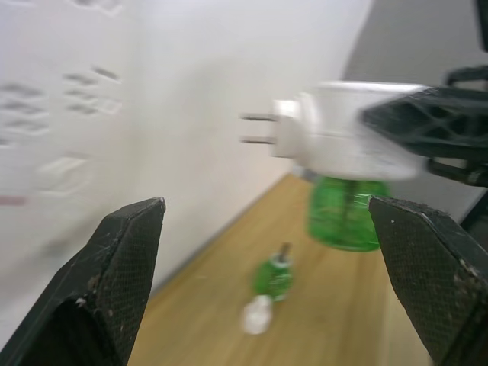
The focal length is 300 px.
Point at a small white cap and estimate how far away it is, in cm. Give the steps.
Location: (258, 313)
Edges: (256, 296), (256, 334)
Span in pixels = 334 - 296 = 38 px
True span ≈ 3.8 cm
Distance from the camera = focal length × true span / span in pixels = 300 × 3.8 / 38 = 30.0 cm
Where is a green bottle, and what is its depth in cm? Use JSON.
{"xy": [346, 213], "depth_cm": 16.1}
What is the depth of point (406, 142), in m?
0.13
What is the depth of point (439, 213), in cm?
7.6
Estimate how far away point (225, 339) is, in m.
0.29
